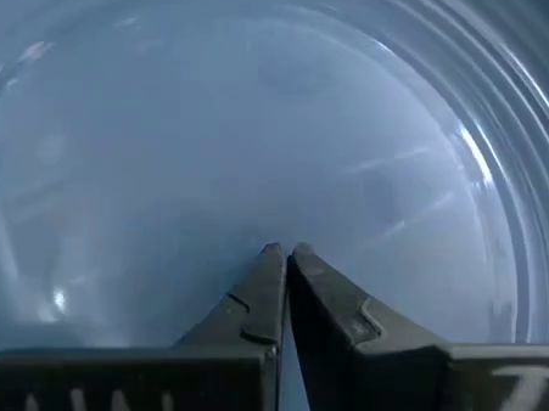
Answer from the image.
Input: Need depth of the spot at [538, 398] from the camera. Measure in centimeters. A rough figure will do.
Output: ~4 centimeters
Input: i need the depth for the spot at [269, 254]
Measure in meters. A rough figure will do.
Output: ~0.10 meters
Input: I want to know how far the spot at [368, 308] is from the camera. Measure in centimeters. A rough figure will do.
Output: ~7 centimeters
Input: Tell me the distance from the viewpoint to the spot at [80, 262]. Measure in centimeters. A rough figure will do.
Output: ~11 centimeters
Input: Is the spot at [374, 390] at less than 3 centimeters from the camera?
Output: no
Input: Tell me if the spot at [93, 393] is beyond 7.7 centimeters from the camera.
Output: no
